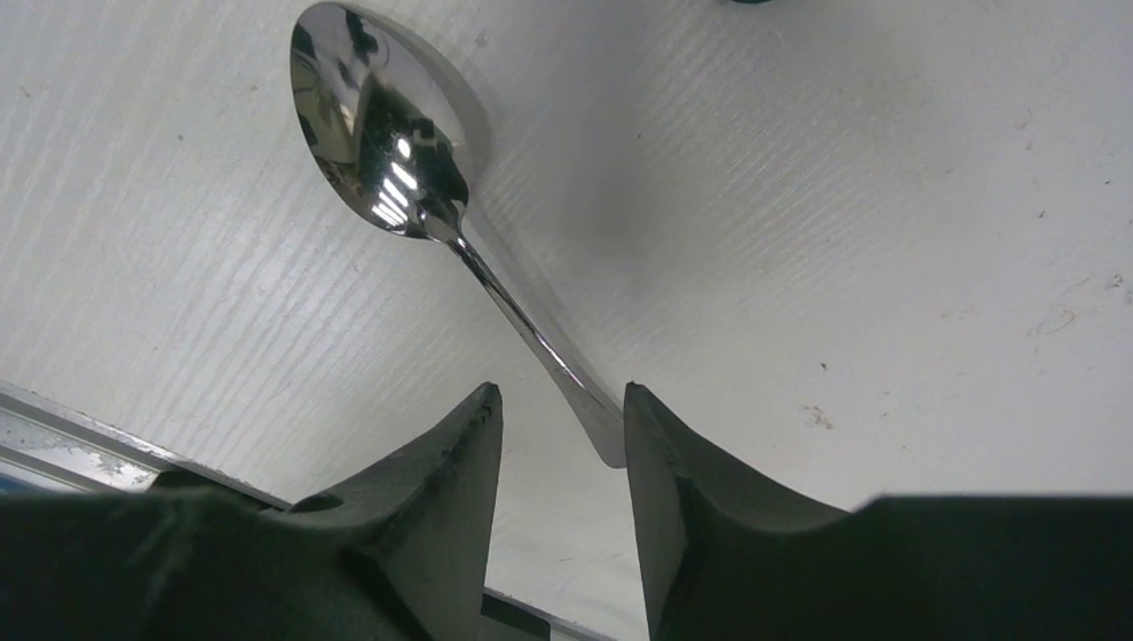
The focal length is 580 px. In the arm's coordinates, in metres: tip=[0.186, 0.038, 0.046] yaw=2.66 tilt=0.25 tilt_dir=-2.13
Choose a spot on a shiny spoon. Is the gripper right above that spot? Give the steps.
Shiny spoon: at (380, 90)
Spot straight below the gripper: (561, 316)
Error right in the image: about -0.041 m
Error up in the image: about 0.069 m
Image right, in the arm's axes = (cos(yaw), sin(yaw)) = (cos(2.66), sin(2.66)) = (-0.886, 0.463)
Image up, in the arm's axes = (-sin(yaw), cos(yaw)) = (-0.463, -0.886)
Move = error right * image right + error up * image up = -0.041 * (-0.886, 0.463) + 0.069 * (-0.463, -0.886) = (0.004, -0.080) m
Target = tip + move = (0.186, 0.038) + (0.004, -0.080) = (0.190, -0.042) m
Length of the move = sqrt(0.004^2 + (-0.080)^2) = 0.080 m
Lined up (within 0.02 m)? 0.080 >= 0.02, so no
